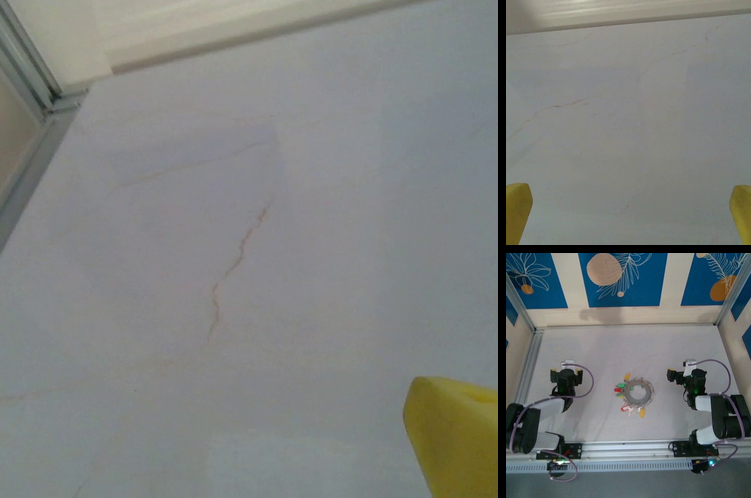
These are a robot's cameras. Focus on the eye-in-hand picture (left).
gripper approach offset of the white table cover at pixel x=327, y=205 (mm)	163
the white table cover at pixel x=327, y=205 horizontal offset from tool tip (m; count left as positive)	-0.08
